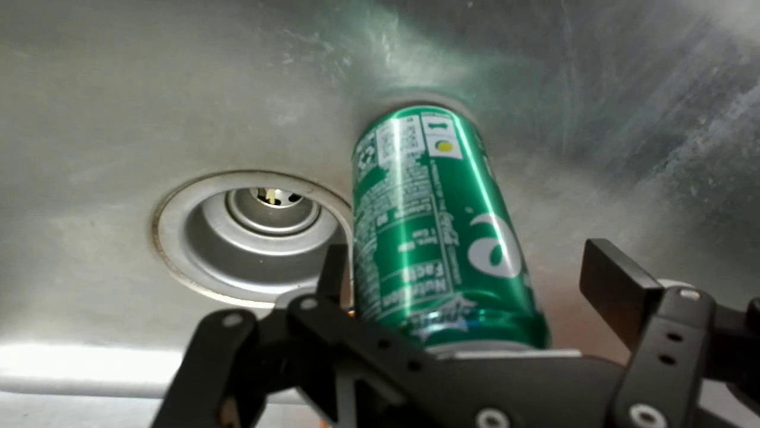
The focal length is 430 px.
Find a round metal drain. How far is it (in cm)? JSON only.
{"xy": [249, 224], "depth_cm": 27.8}
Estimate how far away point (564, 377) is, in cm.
8.8
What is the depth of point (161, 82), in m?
0.16
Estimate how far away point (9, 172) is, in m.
0.18
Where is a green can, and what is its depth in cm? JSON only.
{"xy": [442, 281], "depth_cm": 12.3}
